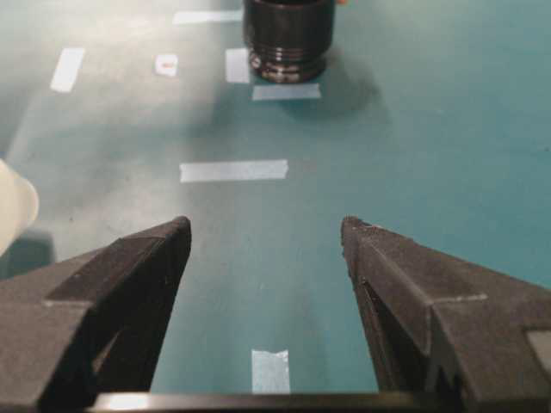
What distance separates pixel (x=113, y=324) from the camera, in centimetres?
10.0

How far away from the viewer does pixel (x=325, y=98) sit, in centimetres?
42.6

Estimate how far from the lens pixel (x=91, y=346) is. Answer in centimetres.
9.1

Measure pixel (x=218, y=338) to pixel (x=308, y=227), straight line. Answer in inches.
3.5

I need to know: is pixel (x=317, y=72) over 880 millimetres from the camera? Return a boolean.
False

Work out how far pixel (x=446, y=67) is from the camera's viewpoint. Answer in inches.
18.0

